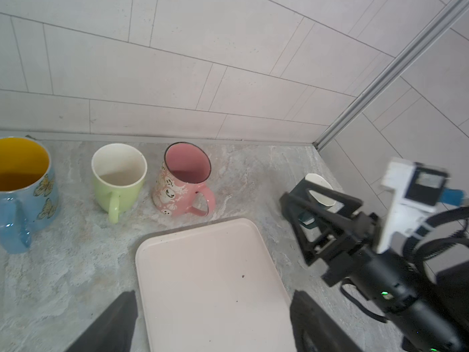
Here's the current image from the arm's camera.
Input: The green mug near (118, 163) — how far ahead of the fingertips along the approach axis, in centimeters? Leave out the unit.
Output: 29.9
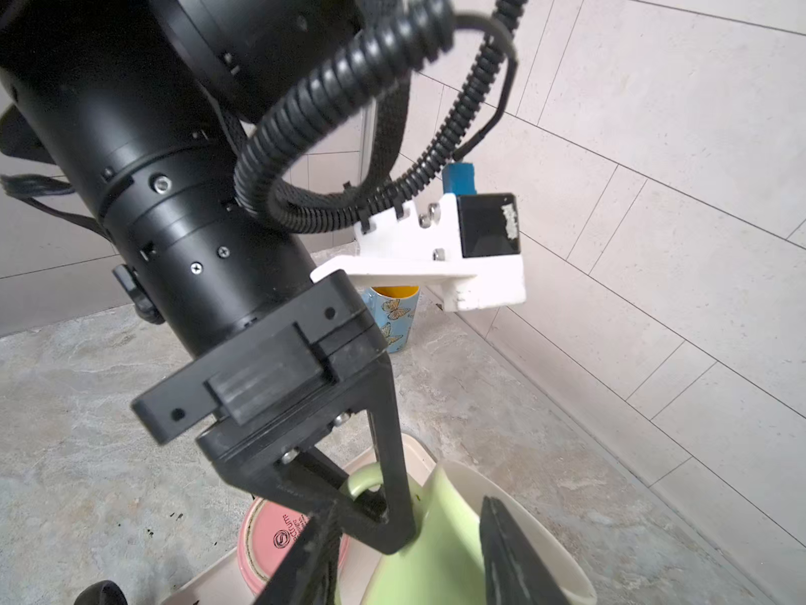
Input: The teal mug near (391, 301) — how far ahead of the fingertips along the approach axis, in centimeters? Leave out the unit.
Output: 39.6
